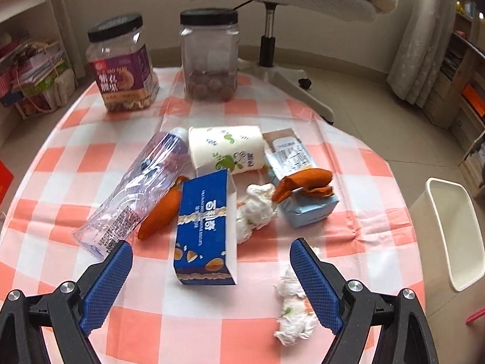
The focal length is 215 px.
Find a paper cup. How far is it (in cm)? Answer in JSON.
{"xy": [225, 155], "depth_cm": 22.1}
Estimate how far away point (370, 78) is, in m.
0.997
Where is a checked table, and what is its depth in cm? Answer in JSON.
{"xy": [188, 331], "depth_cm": 16.1}
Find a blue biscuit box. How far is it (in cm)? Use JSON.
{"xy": [206, 229], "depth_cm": 18.1}
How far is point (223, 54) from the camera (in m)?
0.290
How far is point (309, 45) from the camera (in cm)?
95.1
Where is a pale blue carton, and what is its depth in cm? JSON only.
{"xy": [311, 209], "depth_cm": 19.4}
